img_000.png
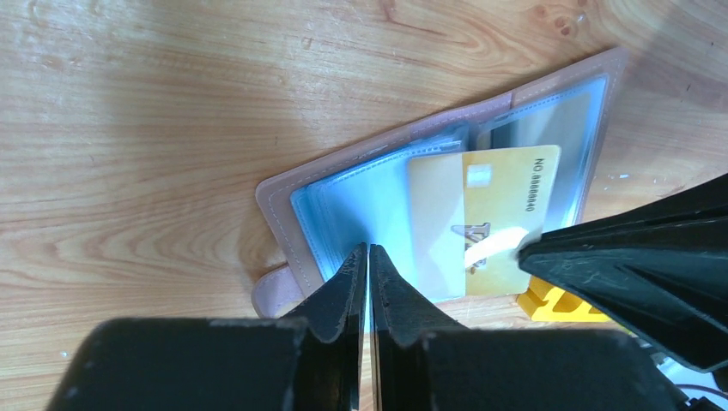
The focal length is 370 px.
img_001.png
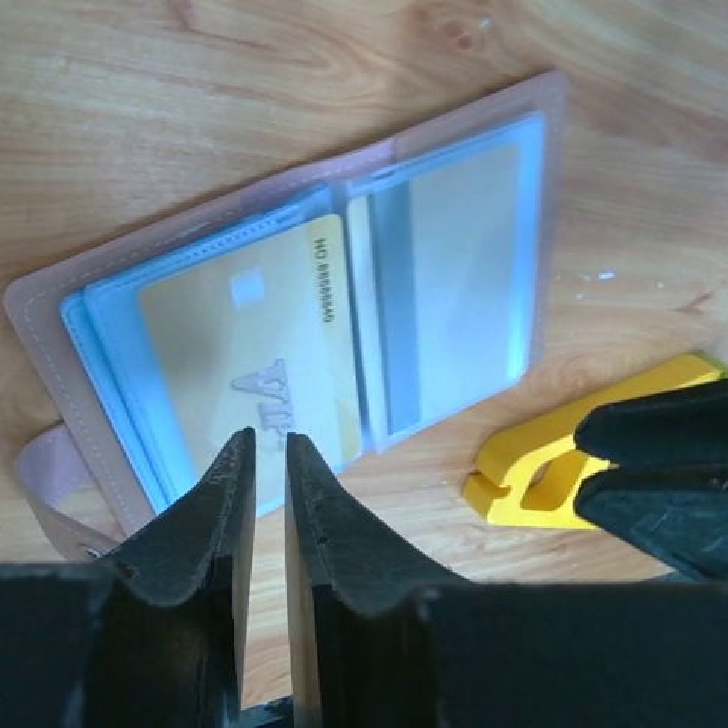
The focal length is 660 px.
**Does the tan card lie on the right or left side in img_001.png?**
Left

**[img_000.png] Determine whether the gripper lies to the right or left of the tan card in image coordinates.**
Left

